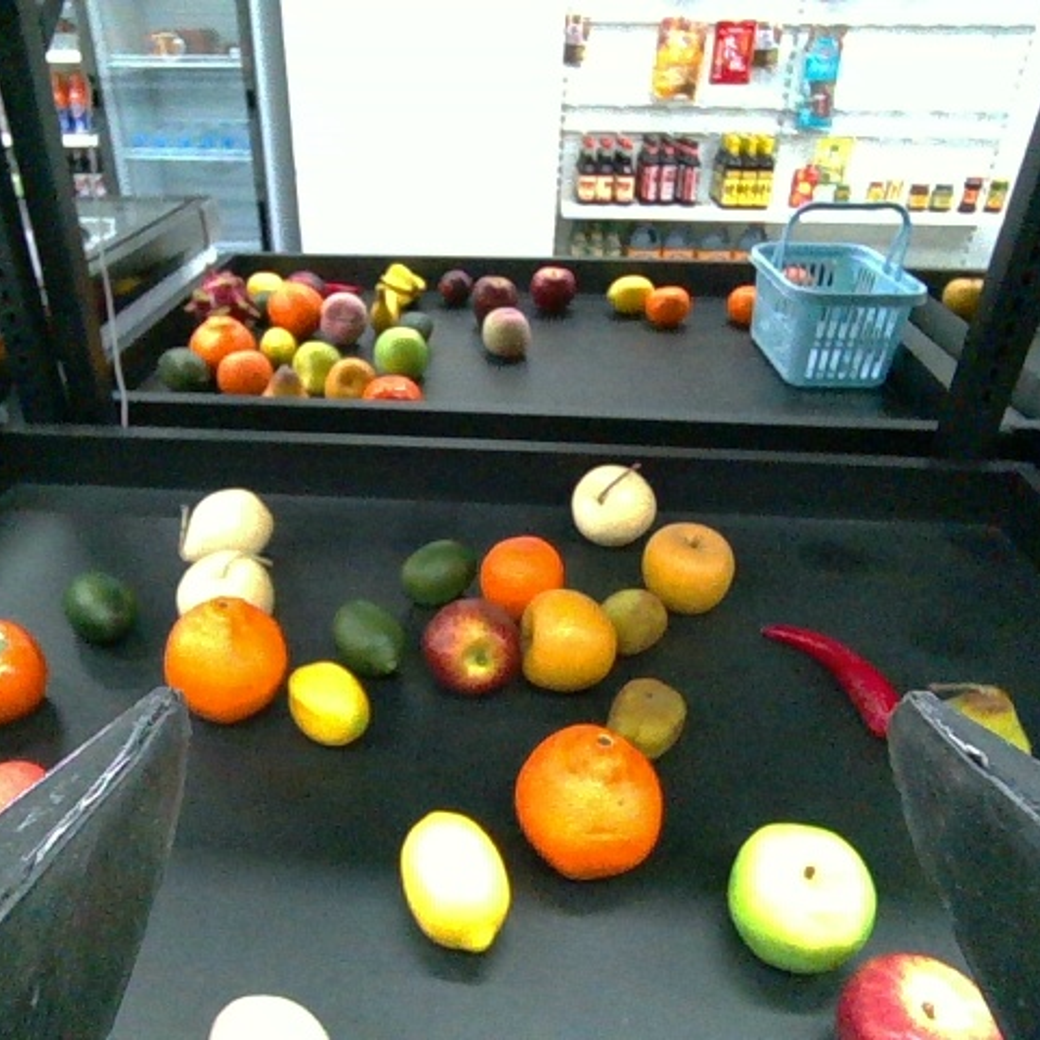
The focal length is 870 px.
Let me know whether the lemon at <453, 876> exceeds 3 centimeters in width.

yes

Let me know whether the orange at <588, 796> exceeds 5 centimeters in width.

yes

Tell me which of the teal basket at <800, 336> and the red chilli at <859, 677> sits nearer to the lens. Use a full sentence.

Measured from the camera, the closer of the teal basket at <800, 336> and the red chilli at <859, 677> is the red chilli.

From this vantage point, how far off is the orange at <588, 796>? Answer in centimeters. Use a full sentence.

Seen from the camera, the orange at <588, 796> lies at a depth of 55.9 centimeters.

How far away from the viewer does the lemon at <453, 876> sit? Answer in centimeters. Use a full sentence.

The estimated depth of the lemon at <453, 876> from the camera is 52.6 centimeters.

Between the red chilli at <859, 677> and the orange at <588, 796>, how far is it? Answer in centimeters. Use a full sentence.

Between the orange at <588, 796> and the red chilli at <859, 677>, the distance is 30.7 centimeters.

